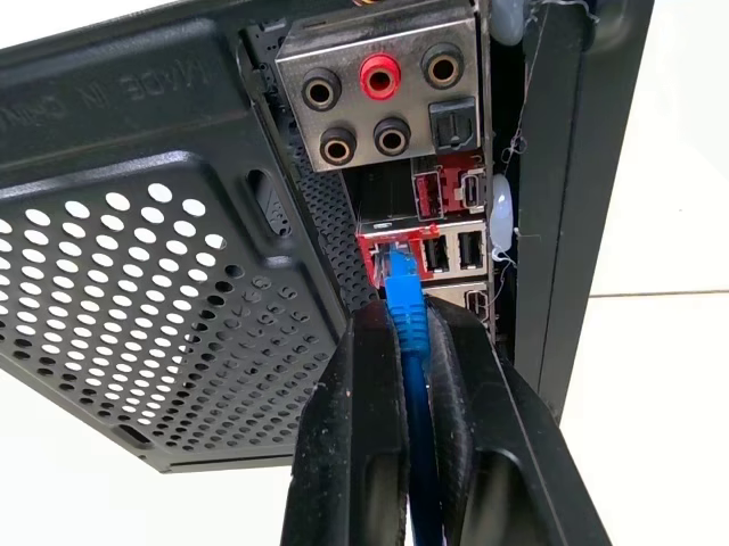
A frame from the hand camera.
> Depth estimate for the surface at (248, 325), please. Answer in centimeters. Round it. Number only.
13
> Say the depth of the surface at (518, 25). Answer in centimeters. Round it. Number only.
7
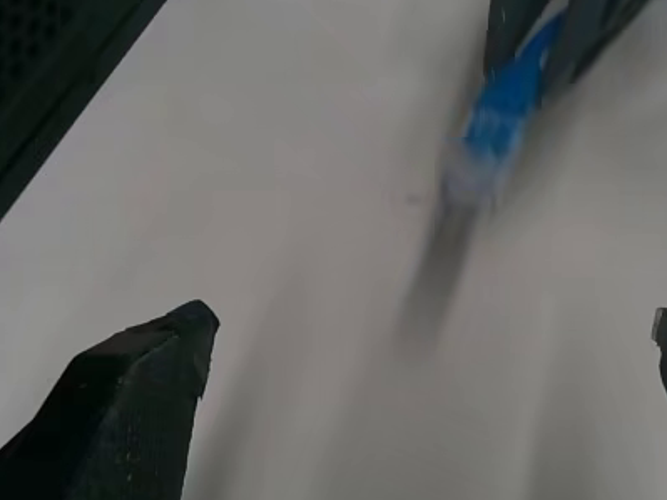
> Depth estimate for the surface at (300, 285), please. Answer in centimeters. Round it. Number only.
19
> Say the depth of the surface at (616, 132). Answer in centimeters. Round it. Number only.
21
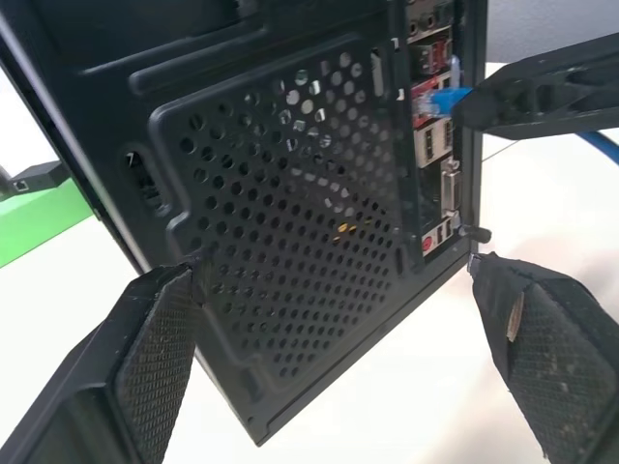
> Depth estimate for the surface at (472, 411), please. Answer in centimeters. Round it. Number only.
18
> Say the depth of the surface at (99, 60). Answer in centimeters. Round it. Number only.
10
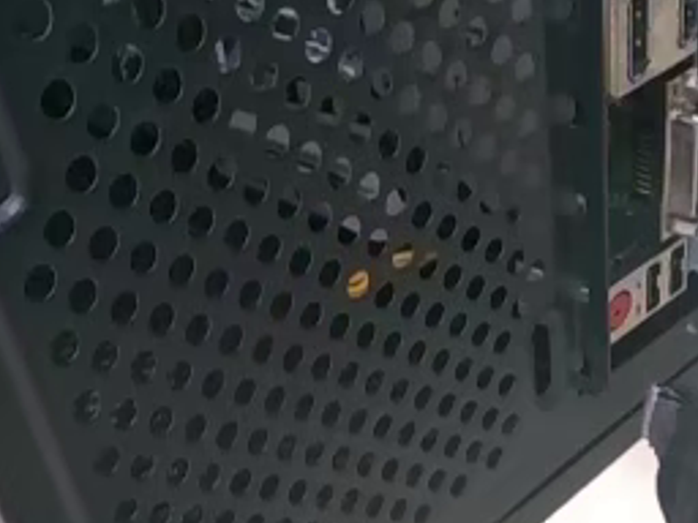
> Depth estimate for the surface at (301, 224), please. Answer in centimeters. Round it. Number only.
17
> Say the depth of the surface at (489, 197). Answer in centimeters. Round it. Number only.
20
